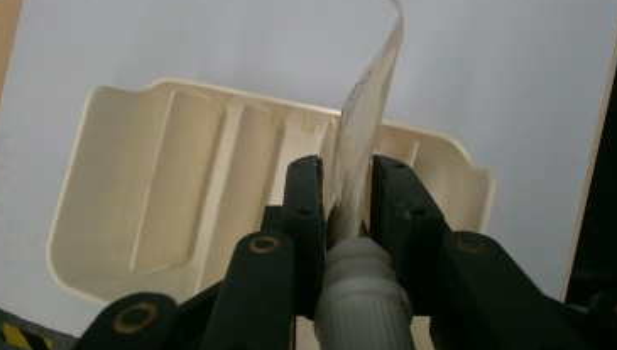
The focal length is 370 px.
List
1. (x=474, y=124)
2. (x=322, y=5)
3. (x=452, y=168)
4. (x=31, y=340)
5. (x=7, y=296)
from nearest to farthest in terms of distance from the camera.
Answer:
(x=452, y=168) < (x=474, y=124) < (x=322, y=5) < (x=7, y=296) < (x=31, y=340)

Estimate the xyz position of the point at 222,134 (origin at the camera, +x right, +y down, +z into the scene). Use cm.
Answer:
(-7.0, -3.3, 29.6)

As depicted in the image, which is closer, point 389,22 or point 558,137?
point 558,137

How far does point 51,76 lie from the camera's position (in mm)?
338

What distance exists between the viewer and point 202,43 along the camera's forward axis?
0.30 metres

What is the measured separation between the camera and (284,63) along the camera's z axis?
0.944ft

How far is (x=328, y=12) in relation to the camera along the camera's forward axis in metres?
0.28

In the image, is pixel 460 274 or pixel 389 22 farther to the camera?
pixel 389 22

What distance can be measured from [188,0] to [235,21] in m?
0.05

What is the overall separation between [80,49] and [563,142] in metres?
0.40

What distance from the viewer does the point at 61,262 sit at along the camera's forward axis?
0.22 m

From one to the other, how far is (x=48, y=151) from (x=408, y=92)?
0.33 metres

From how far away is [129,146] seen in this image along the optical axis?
0.824 feet

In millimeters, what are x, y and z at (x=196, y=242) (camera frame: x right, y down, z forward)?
(-90, 55, 298)

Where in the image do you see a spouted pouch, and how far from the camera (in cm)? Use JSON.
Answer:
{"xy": [364, 124], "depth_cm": 10.4}

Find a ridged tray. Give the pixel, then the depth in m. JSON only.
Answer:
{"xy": [161, 183], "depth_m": 0.248}

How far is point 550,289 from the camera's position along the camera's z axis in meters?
0.24

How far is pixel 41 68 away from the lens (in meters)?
0.34

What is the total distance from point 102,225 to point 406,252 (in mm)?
234
